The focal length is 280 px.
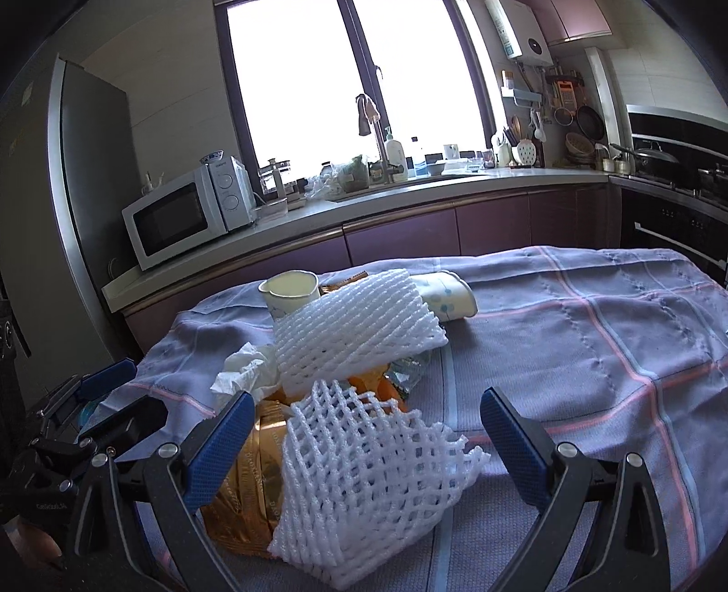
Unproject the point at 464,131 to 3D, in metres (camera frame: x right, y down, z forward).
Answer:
(0.585, -1.095, 1.332)

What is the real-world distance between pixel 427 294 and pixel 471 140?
1.62 meters

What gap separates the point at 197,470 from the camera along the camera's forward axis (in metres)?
0.06

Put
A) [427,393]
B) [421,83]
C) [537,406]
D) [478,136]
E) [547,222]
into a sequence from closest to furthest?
[537,406]
[427,393]
[547,222]
[421,83]
[478,136]

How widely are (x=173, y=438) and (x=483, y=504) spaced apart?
26.1 cm

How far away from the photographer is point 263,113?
104.1 cm

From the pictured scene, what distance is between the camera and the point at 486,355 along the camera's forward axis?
225 millimetres

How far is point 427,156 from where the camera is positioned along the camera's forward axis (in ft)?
3.90

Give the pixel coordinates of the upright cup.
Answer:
(288, 292)

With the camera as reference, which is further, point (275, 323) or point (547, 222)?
point (547, 222)

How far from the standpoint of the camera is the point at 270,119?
3.492 ft

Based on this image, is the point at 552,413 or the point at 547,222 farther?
the point at 547,222

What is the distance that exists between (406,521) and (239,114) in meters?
1.52

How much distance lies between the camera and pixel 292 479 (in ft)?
0.38

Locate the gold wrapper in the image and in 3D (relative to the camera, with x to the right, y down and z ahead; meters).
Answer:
[255, 473], at (-0.062, 0.088, 0.130)

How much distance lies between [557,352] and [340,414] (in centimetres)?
19.0

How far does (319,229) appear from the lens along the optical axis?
70.4 cm

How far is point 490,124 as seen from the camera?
4.316 feet

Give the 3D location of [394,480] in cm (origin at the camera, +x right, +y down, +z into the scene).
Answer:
(1.4, 7.9, 11.8)

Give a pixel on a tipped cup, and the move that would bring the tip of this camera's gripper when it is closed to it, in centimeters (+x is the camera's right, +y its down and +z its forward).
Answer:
[451,296], offset (7.9, -5.5, 12.8)
